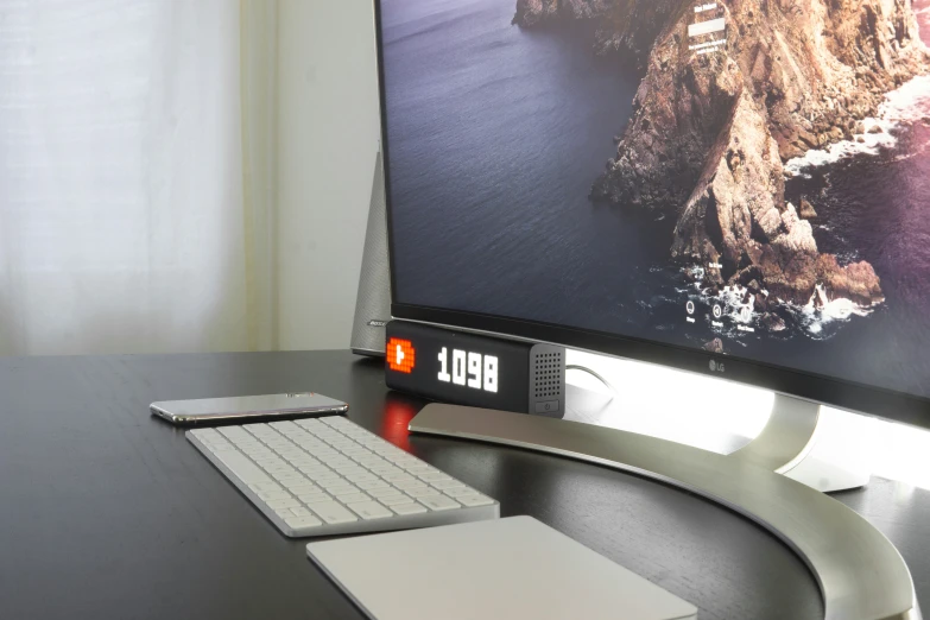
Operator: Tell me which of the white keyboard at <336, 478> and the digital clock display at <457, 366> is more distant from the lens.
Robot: The digital clock display
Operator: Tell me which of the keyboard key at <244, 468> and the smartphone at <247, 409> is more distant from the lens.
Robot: The smartphone
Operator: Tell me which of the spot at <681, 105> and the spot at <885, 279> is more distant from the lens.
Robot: The spot at <681, 105>
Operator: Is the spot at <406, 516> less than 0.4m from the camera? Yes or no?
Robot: No
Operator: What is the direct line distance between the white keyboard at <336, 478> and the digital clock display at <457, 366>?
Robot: About 0.312m
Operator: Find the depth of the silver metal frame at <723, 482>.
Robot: About 0.917m
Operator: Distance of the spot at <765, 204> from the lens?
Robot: About 0.889m
